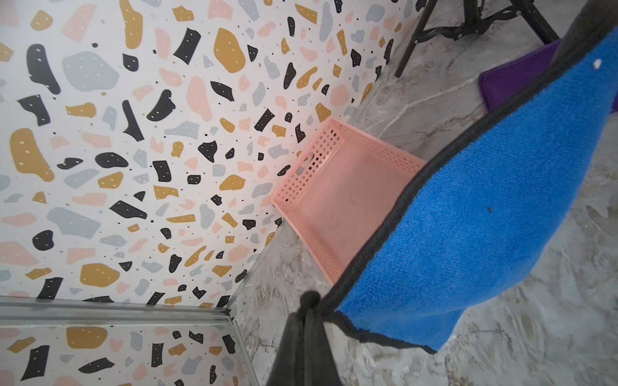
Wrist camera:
nearer item, the point at <58, 214> vs the point at <397, 210>: The point at <397, 210>.
3D dist the point at <397, 210> to the point at <58, 214>: 52.0 cm.
estimated depth of the point at <274, 118>: 50.7 cm.
distance from camera to the point at <262, 12>: 40.7 cm.
greater camera distance (the point at <545, 290>, the point at <413, 368>): The point at <413, 368>.
depth of the point at <133, 90>: 34.8 cm.
direct distance the point at <262, 12>–the point at <413, 368>: 62.9 cm.
